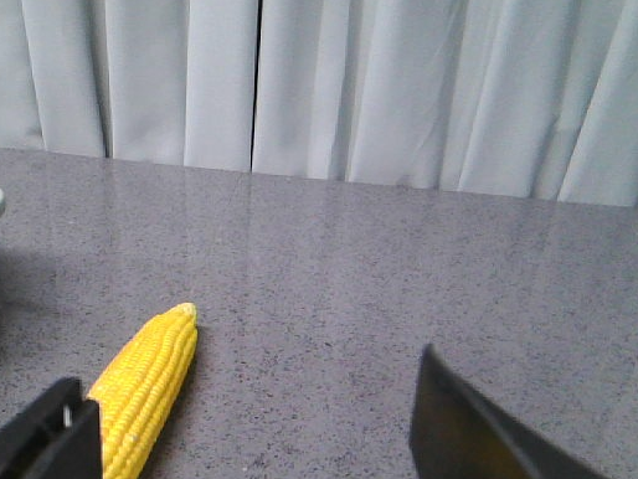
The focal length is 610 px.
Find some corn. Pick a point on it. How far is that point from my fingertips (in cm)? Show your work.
Where the fingertips would meet: at (256, 417), depth: about 11.7 cm
Corn: at (135, 391), depth: about 36.3 cm
Ahead = object depth - fingertip depth = 36.3 - 11.7 = 24.6 cm
Right of the fingertips: about -6.5 cm
Down from the fingertips: about 5.2 cm
Straight-line distance = sqrt(ahead^2 + right^2 + down^2) = sqrt(24.6^2 + (-6.5)^2 + 5.2^2) = 26.0 cm
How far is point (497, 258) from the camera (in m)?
0.624
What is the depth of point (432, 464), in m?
0.105
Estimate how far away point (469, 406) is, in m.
0.095
